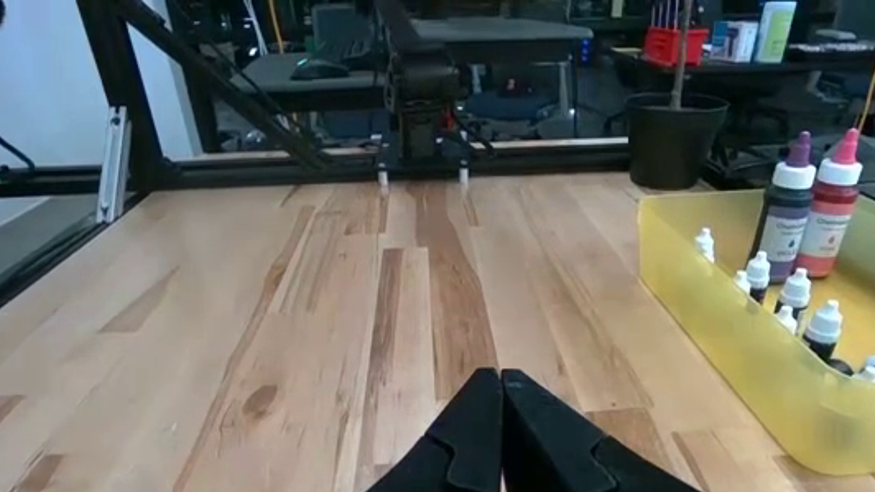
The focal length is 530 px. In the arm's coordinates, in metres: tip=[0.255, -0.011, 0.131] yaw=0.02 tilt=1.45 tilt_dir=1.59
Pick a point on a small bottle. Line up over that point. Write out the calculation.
Small bottle: pixel (823, 334)
Where the gripper would land: below the picture
Offset right in the picture: about 0.219 m
Offset up in the picture: about 0.196 m
Picture right, in the arm's axes = (cos(yaw), sin(yaw)) = (cos(0.02), sin(0.02)) = (1.000, 0.020)
Picture up, in the arm's axes = (-sin(yaw), cos(yaw)) = (-0.020, 1.000)
Move = offset right * picture right + offset up * picture up = 0.219 * (1.000, 0.020) + 0.196 * (-0.020, 1.000) = (0.215, 0.200) m
New position = tip + move = (0.255, -0.011) + (0.215, 0.200) = (0.470, 0.189) m
Length of the move = sqrt(0.215^2 + 0.200^2) = 0.294 m
Lined up to begin with (within 0.02 m)? 0.294 >= 0.02, so no
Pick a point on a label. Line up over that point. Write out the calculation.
Label: pixel (826, 224)
Where the gripper would land: below the picture
Offset right in the picture: about 0.289 m
Offset up in the picture: about 0.318 m
Picture right, in the arm's axes = (cos(yaw), sin(yaw)) = (cos(0.02), sin(0.02)) = (1.000, 0.020)
Picture up, in the arm's axes = (-sin(yaw), cos(yaw)) = (-0.020, 1.000)
Move = offset right * picture right + offset up * picture up = 0.289 * (1.000, 0.020) + 0.318 * (-0.020, 1.000) = (0.283, 0.324) m
New position = tip + move = (0.255, -0.011) + (0.283, 0.324) = (0.538, 0.313) m
Length of the move = sqrt(0.283^2 + 0.324^2) = 0.430 m
Lined up to begin with (within 0.02 m)? 0.430 >= 0.02, so no
